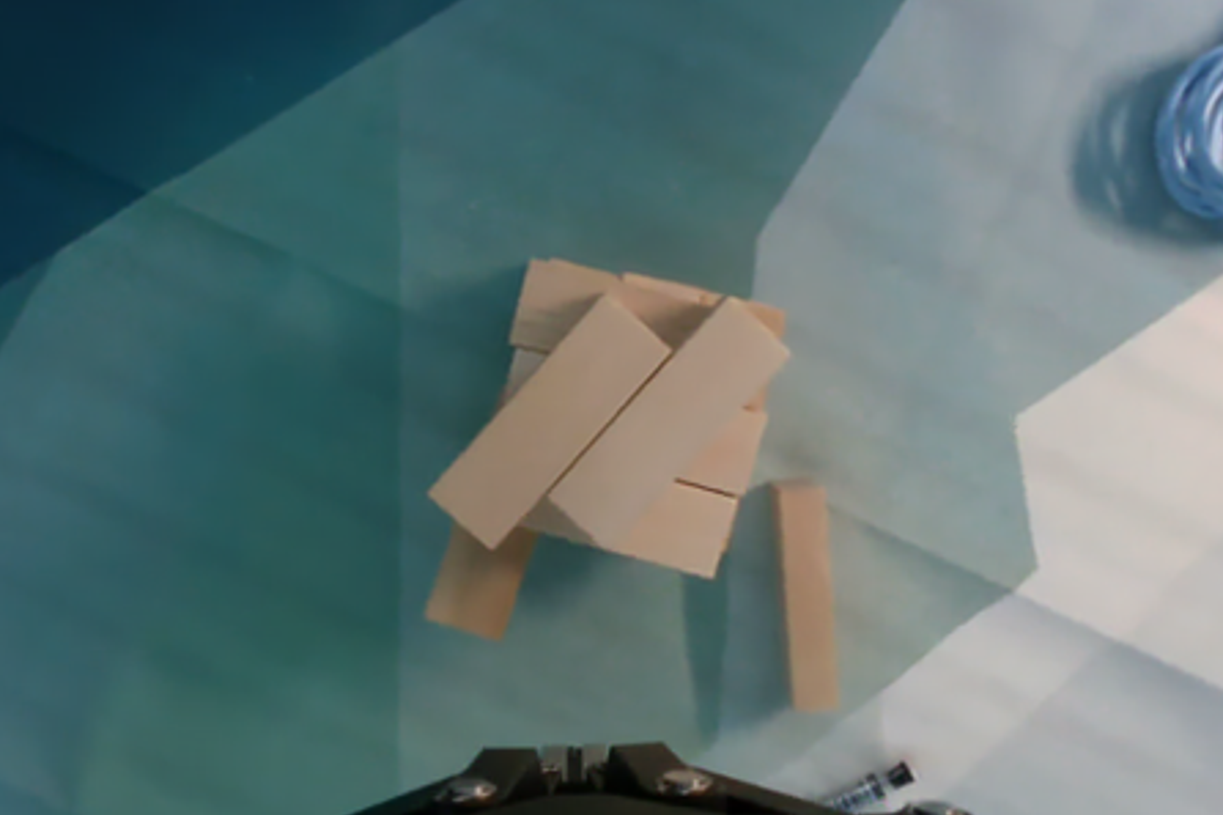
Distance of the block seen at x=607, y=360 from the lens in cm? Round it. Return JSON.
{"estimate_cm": 34}
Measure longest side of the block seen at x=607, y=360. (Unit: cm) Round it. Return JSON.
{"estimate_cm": 8}
